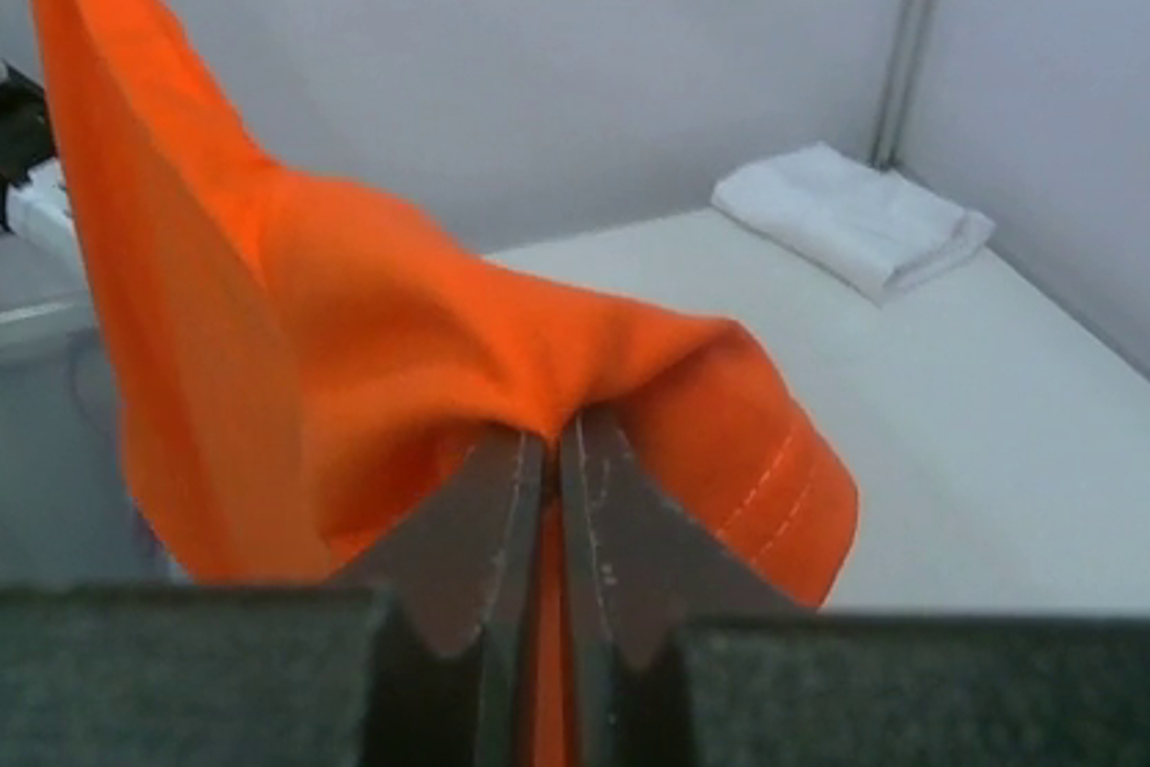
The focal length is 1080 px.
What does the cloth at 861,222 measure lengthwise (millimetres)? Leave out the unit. 240
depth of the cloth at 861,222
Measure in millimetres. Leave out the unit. 1093
